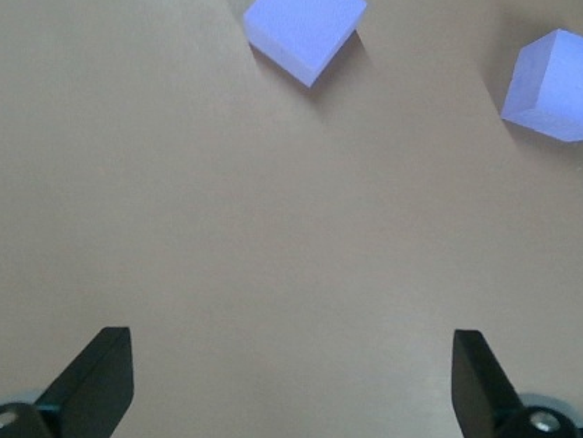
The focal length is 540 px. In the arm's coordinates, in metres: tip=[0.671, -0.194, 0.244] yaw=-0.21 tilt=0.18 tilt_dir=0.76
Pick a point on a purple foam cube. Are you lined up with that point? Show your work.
Purple foam cube: at (571, 79)
Going straight down, the gripper lands at: (280, 255)
Gap right in the image ≈ 0.202 m
Gap up in the image ≈ 0.124 m
Image right, in the arm's axes = (cos(yaw), sin(yaw)) = (cos(-0.21), sin(-0.21)) = (0.978, -0.208)
Image up, in the arm's axes = (-sin(yaw), cos(yaw)) = (0.208, 0.978)
Move = gap right * image right + gap up * image up = 0.202 * (0.978, -0.208) + 0.124 * (0.208, 0.978) = (0.223, 0.079) m
Target = tip + move = (0.671, -0.194) + (0.223, 0.079) = (0.894, -0.115) m
Length of the move = sqrt(0.223^2 + 0.079^2) = 0.237 m
Lined up (within 0.02 m)? 0.237 >= 0.02, so no
